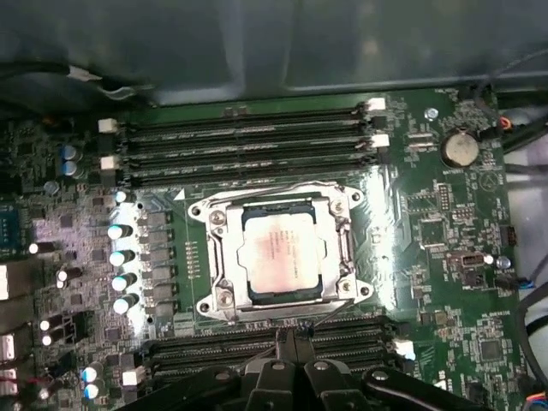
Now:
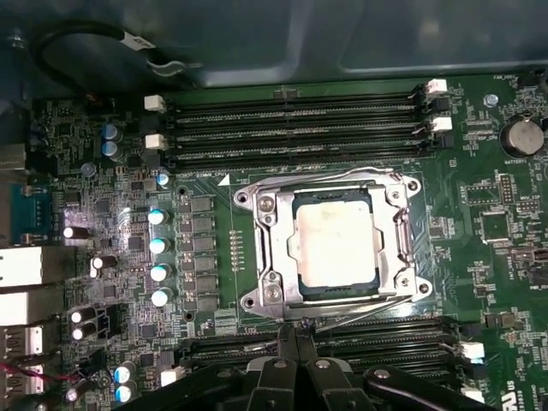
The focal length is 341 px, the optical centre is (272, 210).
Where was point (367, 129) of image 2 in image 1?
[313, 144]
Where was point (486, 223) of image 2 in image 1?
[424, 230]
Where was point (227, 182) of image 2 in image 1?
[182, 197]
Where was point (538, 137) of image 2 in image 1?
[473, 149]
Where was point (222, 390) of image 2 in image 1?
on the gripper
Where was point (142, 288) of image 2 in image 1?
[106, 296]
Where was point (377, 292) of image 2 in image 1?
[320, 296]
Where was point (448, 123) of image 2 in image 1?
[385, 140]
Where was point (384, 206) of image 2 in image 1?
[328, 217]
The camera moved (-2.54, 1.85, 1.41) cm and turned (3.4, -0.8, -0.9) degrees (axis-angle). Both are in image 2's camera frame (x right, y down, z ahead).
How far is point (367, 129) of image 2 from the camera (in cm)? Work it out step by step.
In image 1: (313, 144)
Lens distortion: small
Corrected for the turn = (313, 144) rotated by (-3.4, 0.8, 0.9) degrees = (318, 165)
Disparity in x = 318 - 367 = -49 px
Pixels from centre = 318 - 272 = 46 px
Depth = (focal length * move right - pixels from centre * move ahead) / disparity = (341 * (-2.54) - 46 * 1.41) / (-49) = (-866.14 - 64.86) / (-49) = -931 / (-49) = 19.0 cm
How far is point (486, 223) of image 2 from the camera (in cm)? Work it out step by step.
In image 1: (424, 230)
Lens distortion: small
Corrected for the turn = (424, 230) rotated by (-3.4, 0.8, 0.9) degrees = (430, 253)
Disparity in x = 430 - 486 = -56 px
Pixels from centre = 430 - 272 = 158 px
Depth = (focal length * move right - pixels from centre * move ahead) / disparity = (341 * (-2.54) - 158 * 1.41) / (-56) = (-866.14 - 222.78) / (-56) = -1088.92 / (-56) = 19.4 cm
